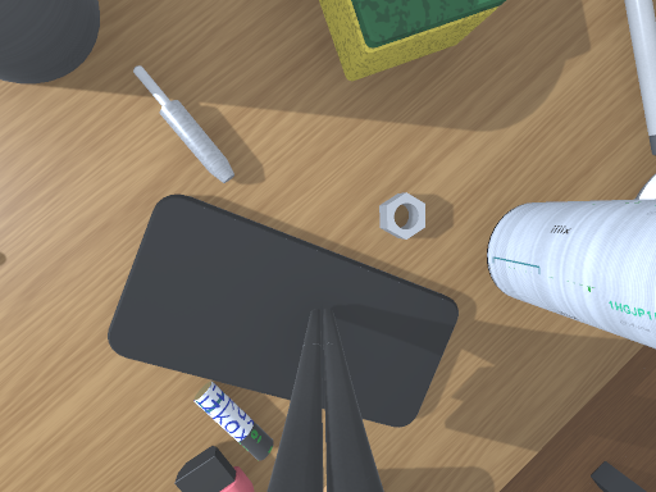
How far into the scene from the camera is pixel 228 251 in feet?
0.426

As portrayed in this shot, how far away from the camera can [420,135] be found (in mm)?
149

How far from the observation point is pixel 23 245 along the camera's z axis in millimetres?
122

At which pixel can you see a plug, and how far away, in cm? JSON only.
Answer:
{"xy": [188, 130], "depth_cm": 12.0}

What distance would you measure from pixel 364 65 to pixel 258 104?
0.158 ft

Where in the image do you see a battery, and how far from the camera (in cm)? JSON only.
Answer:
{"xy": [233, 420], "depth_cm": 13.7}

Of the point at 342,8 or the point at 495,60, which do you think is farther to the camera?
the point at 495,60

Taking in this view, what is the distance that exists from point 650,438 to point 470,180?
5.223ft

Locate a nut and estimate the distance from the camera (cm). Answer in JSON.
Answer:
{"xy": [413, 221], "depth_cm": 14.7}

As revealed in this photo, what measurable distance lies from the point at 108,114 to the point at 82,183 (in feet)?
0.099

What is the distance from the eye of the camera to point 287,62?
133 millimetres

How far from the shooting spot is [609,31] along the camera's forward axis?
0.532 ft

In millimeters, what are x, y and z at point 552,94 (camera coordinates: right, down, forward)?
(120, -81, 160)

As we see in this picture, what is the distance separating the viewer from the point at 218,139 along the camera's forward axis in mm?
132

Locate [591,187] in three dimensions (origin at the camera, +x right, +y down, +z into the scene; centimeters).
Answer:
(15.1, -3.3, 17.2)

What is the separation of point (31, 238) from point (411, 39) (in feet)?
0.562

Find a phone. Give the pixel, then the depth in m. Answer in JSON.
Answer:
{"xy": [260, 304], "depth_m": 0.135}

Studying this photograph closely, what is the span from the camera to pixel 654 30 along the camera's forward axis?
6.16 inches

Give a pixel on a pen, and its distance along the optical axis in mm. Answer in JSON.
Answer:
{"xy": [645, 58], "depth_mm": 161}

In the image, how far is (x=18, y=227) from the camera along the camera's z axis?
0.121 m
